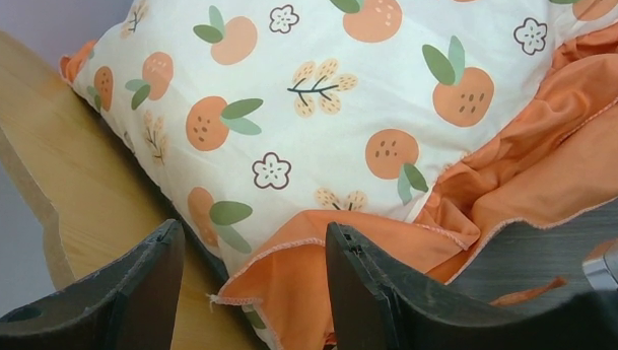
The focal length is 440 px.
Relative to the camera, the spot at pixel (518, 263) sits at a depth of 37.0 centimeters.
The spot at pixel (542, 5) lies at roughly 28.7 centimeters from the camera.
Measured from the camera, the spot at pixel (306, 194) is 26.0 centimeters away.
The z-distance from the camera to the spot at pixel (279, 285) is 25.9 centimeters.
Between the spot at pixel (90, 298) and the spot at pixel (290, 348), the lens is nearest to the spot at pixel (90, 298).
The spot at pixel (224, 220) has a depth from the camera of 26.5 centimeters.
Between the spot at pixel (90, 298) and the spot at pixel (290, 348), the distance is 20.0 centimeters.
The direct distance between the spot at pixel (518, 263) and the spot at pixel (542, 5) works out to 19.8 centimeters.
